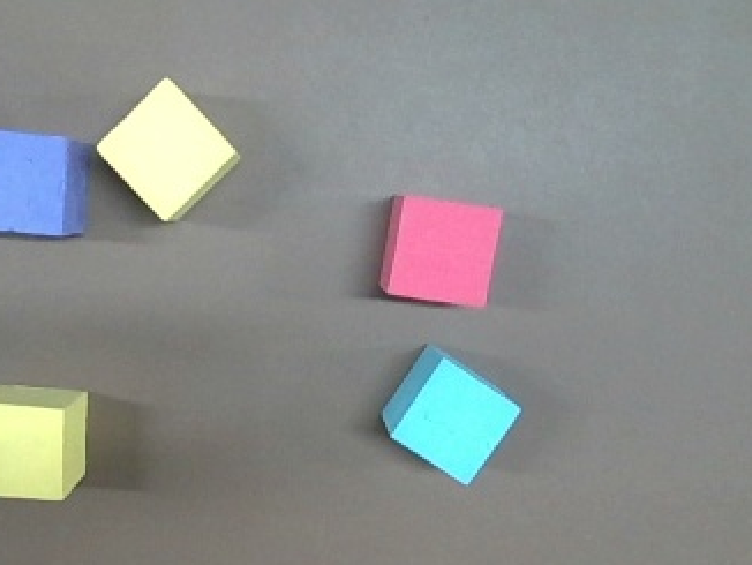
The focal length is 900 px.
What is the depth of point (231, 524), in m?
0.621
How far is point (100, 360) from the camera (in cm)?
60.2
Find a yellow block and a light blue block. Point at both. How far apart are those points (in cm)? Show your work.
Yellow block: at (167, 148), depth ≈ 51.4 cm
Light blue block: at (448, 413), depth ≈ 54.2 cm
Difference across the image ≈ 22.7 cm
Depth difference = 54.2 - 51.4 = 2.8 cm
Total distance = √(difference across the image² + depth difference²) = √(22.7² + 2.8²) = 22.9 cm
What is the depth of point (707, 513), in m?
0.618
